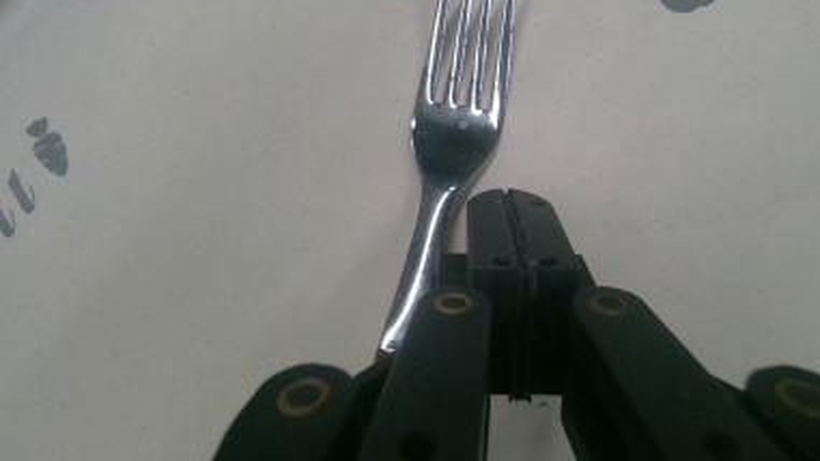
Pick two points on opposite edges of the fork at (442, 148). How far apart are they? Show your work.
Real span ≈ 2.1 cm
Opposite edges: (411, 142), (487, 157)
Apparent span = sqrt((487 - 411)^2 + (157 - 142)^2) = 77 px
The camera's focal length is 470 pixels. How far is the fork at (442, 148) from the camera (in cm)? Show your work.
Distance from the camera = focal length * real span / apparent span = 470 * 2.1 / 77 = 12.8 cm
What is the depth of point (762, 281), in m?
0.11
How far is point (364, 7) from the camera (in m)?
0.14
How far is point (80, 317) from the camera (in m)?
0.12
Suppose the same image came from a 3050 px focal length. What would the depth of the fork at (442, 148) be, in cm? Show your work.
Distance from the camera = focal length * real span / apparent span = 3050 * 2.1 / 77 = 83.2 cm
